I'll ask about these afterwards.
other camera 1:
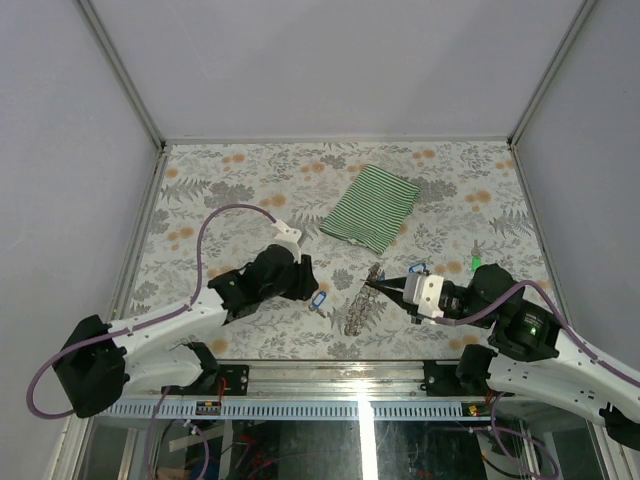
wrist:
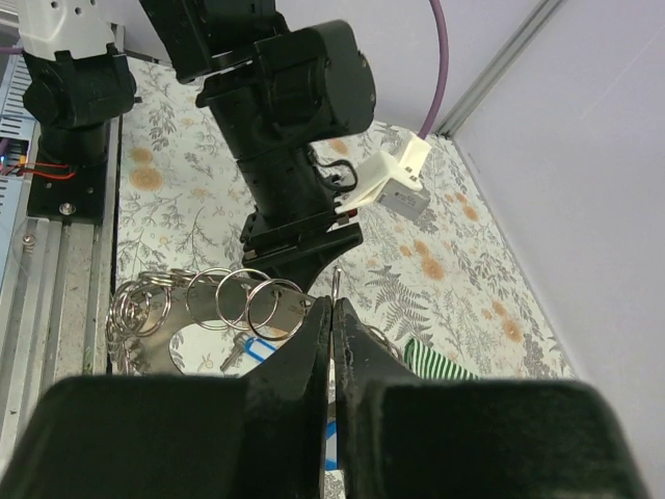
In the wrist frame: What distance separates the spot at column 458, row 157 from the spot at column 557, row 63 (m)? 0.261m.
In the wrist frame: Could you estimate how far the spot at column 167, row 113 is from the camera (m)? 0.599m.
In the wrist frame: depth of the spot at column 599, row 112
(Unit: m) 0.709m.
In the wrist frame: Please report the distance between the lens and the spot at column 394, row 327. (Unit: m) 0.569m.
